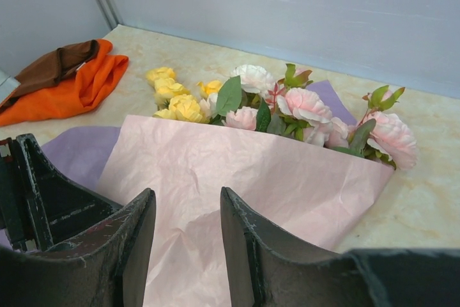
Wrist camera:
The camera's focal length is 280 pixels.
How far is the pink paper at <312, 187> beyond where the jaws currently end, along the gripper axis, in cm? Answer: 7.1 centimetres
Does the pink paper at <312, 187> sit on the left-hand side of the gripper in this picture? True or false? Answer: false
